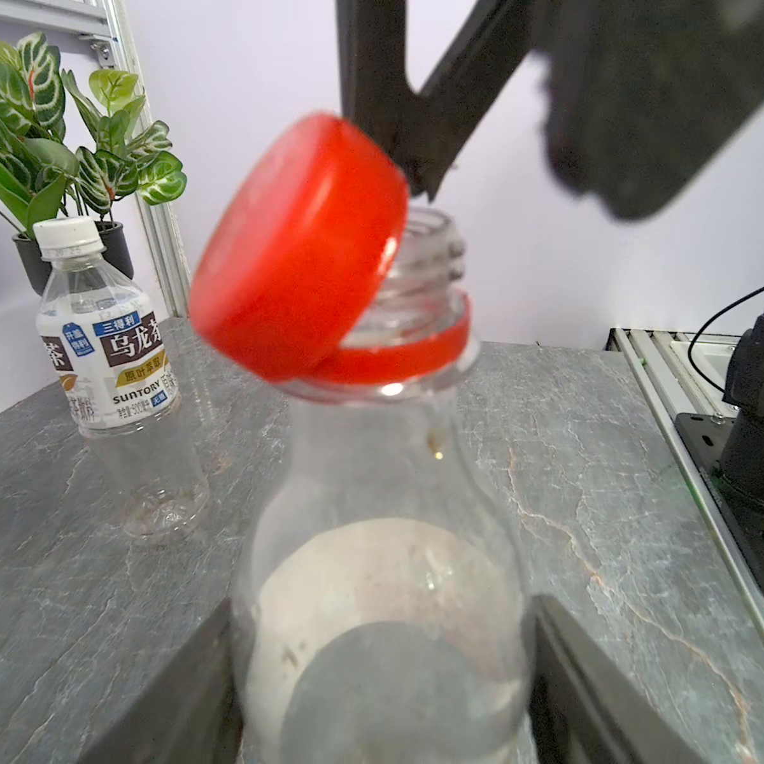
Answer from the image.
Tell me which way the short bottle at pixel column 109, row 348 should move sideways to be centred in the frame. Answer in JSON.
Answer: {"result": "right"}
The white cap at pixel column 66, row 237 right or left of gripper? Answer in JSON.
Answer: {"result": "left"}
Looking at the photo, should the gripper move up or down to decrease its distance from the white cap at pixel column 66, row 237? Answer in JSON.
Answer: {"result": "up"}
